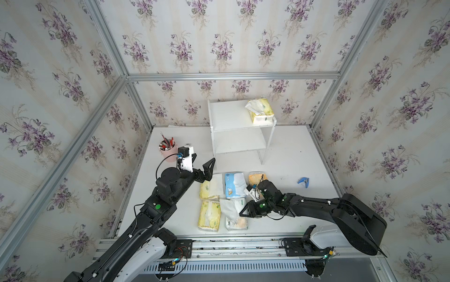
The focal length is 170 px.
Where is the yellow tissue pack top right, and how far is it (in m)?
(260, 111), 0.769 m
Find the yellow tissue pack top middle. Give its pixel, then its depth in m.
(210, 215), 0.790 m
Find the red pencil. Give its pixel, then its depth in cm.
(167, 141), 99.6 cm
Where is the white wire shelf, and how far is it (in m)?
(233, 131), 0.762 m
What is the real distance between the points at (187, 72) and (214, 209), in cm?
74.1
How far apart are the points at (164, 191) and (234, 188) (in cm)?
43.7
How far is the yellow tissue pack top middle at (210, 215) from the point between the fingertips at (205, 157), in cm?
29.4
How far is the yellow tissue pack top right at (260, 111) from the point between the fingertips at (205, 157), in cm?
32.0
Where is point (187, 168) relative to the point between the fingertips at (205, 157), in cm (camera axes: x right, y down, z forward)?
-5.6, 3.2, -8.4
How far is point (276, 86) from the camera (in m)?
1.052
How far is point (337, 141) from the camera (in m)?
1.039
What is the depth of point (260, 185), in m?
0.727
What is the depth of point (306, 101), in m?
1.115
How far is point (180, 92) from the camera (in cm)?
106.1
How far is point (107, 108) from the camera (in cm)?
77.2
